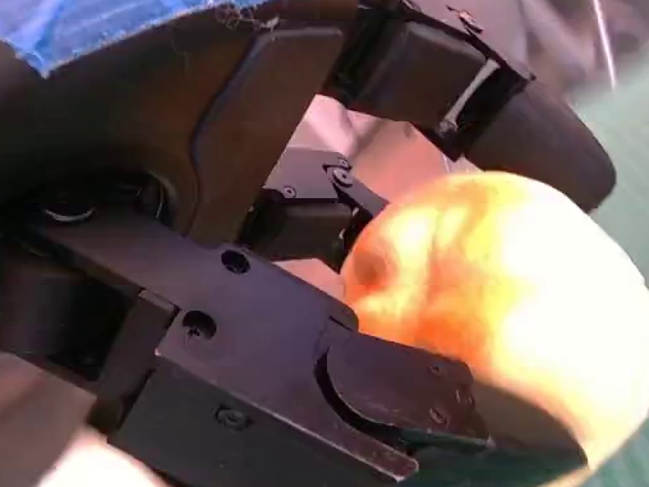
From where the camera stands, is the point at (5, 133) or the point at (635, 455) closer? point at (5, 133)
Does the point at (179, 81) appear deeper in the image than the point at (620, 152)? no
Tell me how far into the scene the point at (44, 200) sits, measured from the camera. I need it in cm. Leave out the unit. 5.9
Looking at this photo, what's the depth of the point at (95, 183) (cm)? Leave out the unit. 6.4
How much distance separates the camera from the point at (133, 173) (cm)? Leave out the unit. 6.6
